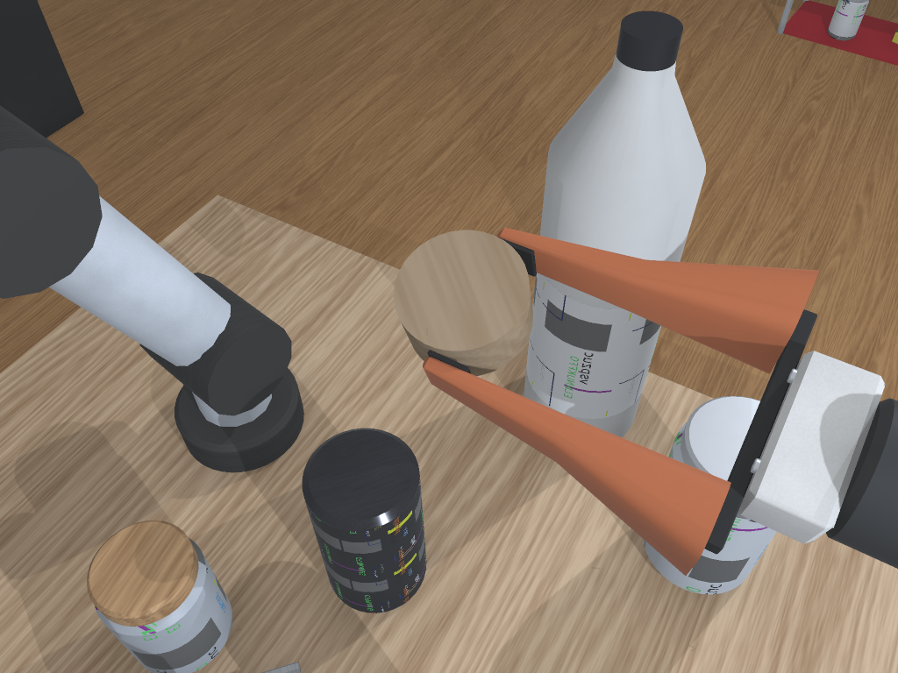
<question>Work out how far the cylinder at [466, 300] is from the camera's viewpoint.
A) 144 millimetres
B) 287 millimetres</question>
<answer>B) 287 millimetres</answer>
<question>How far from the cylinder at [466, 300] is the jar at [160, 597]?
A) 258 millimetres
B) 1195 millimetres
C) 556 millimetres
D) 120 millimetres</question>
<answer>A) 258 millimetres</answer>
<question>Is the bottle at [618, 205] out past 940 millimetres from the camera?
A) Yes
B) No</question>
<answer>B) No</answer>
